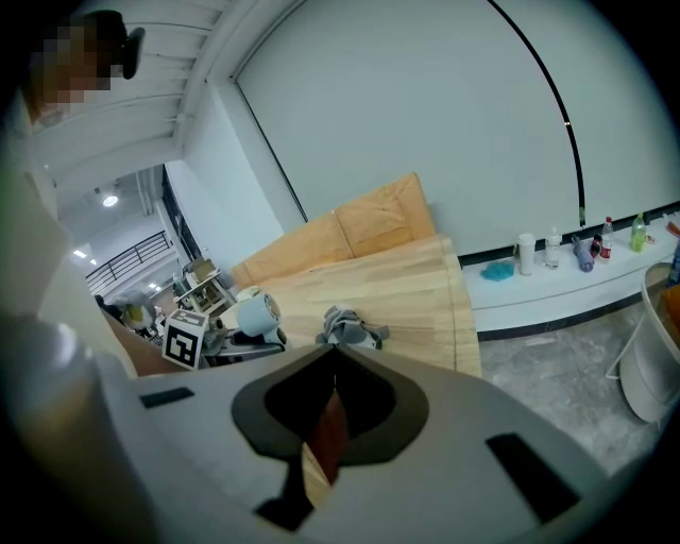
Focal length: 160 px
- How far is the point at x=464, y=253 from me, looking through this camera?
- I'd say 0.774 m.
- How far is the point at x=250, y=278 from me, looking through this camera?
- I'd say 1.563 m.
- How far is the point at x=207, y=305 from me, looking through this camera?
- I'd say 1.996 m.
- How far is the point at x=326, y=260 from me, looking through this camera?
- I'd say 0.939 m.
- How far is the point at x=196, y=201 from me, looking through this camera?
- I'd say 1.612 m.
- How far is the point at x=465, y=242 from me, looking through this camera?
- I'd say 0.747 m.
